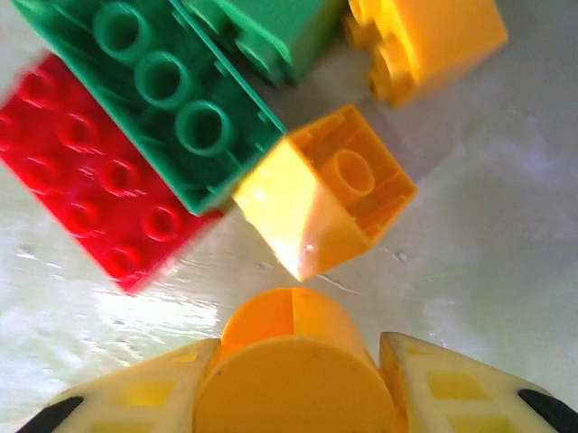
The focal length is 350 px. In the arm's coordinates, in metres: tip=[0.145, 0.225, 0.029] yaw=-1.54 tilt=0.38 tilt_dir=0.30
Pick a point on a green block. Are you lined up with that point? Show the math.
Green block: at (147, 62)
Going straight down, the gripper lands at: (298, 354)
Error right in the image ~ -0.036 m
Error up in the image ~ 0.077 m
Image right, in the arm's axes = (cos(yaw), sin(yaw)) = (cos(-1.54), sin(-1.54)) = (0.031, -1.000)
Image up, in the arm's axes = (-sin(yaw), cos(yaw)) = (1.000, 0.031)
Move = error right * image right + error up * image up = -0.036 * (0.031, -1.000) + 0.077 * (1.000, 0.031) = (0.076, 0.038) m
New position = tip + move = (0.145, 0.225) + (0.076, 0.038) = (0.221, 0.263) m
Length of the move = sqrt(0.076**2 + 0.038**2) = 0.085 m
Lined up (within 0.02 m)? 0.085 >= 0.02, so no
